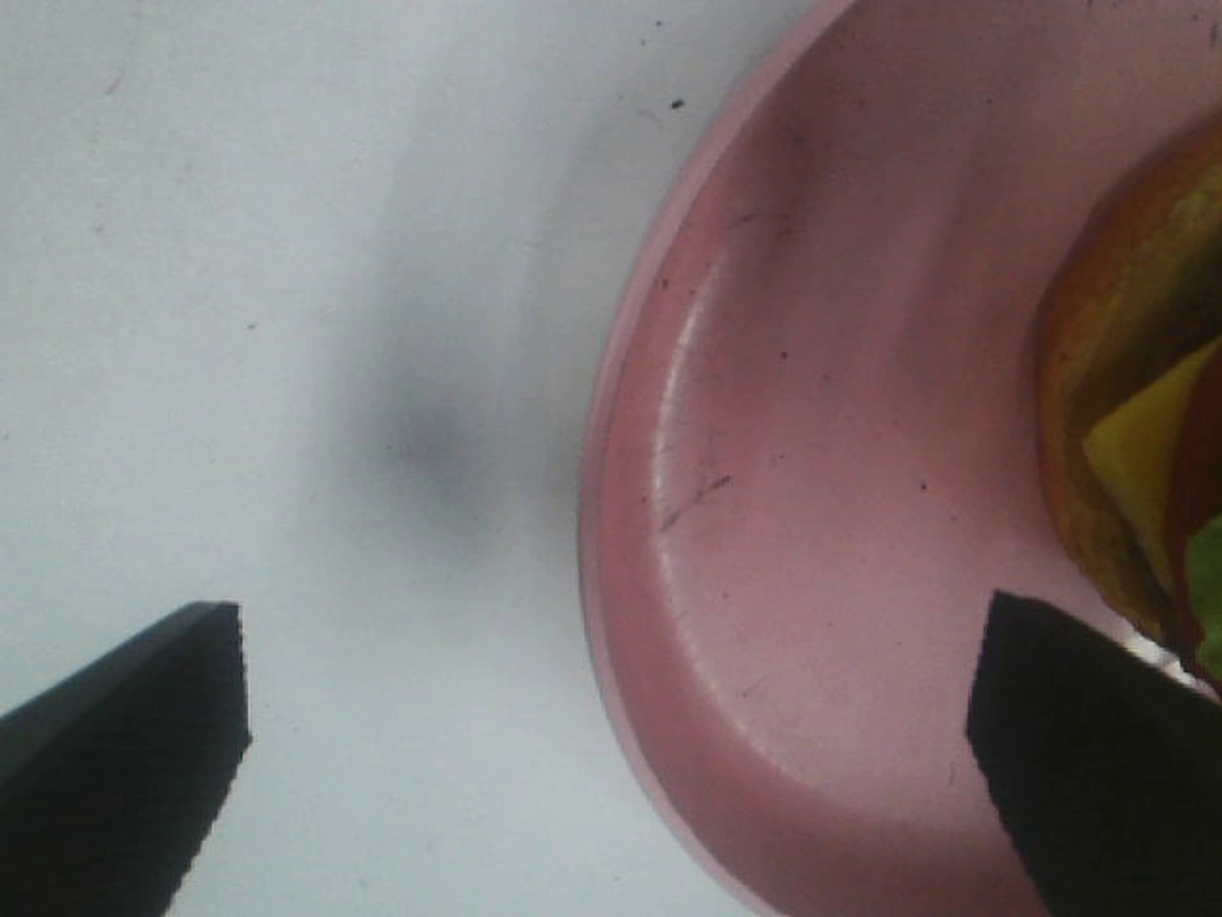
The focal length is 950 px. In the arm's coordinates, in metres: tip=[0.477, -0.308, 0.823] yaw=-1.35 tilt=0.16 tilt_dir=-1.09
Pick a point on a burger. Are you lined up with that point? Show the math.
Burger: pixel (1131, 314)
Where the gripper would land: (552, 478)
Error right in the image ≈ 0.091 m
Error up in the image ≈ 0.036 m
Image right, in the arm's axes = (cos(yaw), sin(yaw)) = (cos(-1.35), sin(-1.35)) = (0.219, -0.976)
Image up, in the arm's axes = (-sin(yaw), cos(yaw)) = (0.976, 0.219)
Move = error right × image right + error up × image up = 0.091 × (0.219, -0.976) + 0.036 × (0.976, 0.219) = (0.055, -0.081) m
Goal = tip + move = (0.477, -0.308) + (0.055, -0.081) = (0.532, -0.389) m
Length of the move = √(0.055² + (-0.081)²) = 0.098 m
Lined up (within 0.02 m)? 0.098 ≥ 0.02, so no
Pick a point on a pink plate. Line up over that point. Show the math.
Pink plate: pixel (812, 505)
Where the gripper would land: (552, 478)
Error right in the image ≈ 0.049 m
Error up in the image ≈ -0.005 m
Image right, in the arm's axes = (cos(yaw), sin(yaw)) = (cos(-1.35), sin(-1.35)) = (0.219, -0.976)
Image up, in the arm's axes = (-sin(yaw), cos(yaw)) = (0.976, 0.219)
Move = error right × image right + error up × image up = 0.049 × (0.219, -0.976) + (-0.005) × (0.976, 0.219) = (0.006, -0.049) m
Goal = tip + move = (0.477, -0.308) + (0.006, -0.049) = (0.483, -0.357) m
Length of the move = √(0.006² + (-0.049)²) = 0.049 m
Lined up to begin with (within 0.02 m)? 0.049 ≥ 0.02, so no
